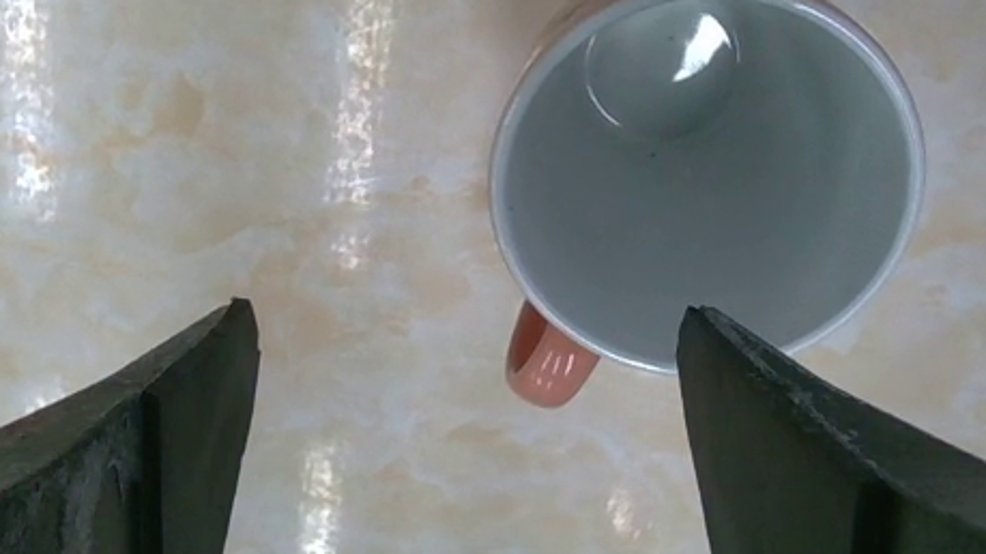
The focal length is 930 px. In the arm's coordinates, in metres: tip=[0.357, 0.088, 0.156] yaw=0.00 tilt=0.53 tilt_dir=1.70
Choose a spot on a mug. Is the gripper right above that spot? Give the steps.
Mug: at (709, 127)
Spot straight below the gripper: (484, 243)
Offset right in the picture ≈ 0.058 m
Offset up in the picture ≈ -0.002 m
Picture right, in the arm's axes = (cos(yaw), sin(yaw)) = (cos(0.00), sin(0.00)) = (1.000, 0.000)
Picture up, in the arm's axes = (-sin(yaw), cos(yaw)) = (0.000, 1.000)
Move = offset right · picture right + offset up · picture up = 0.058 · (1.000, 0.000) + (-0.002) · (0.000, 1.000) = (0.058, -0.002) m
Goal = tip + move = (0.357, 0.088) + (0.058, -0.002) = (0.415, 0.086) m
Length of the move = √(0.058² + (-0.002)²) = 0.058 m
Lined up (within 0.02 m)? 0.058 ≥ 0.02, so no
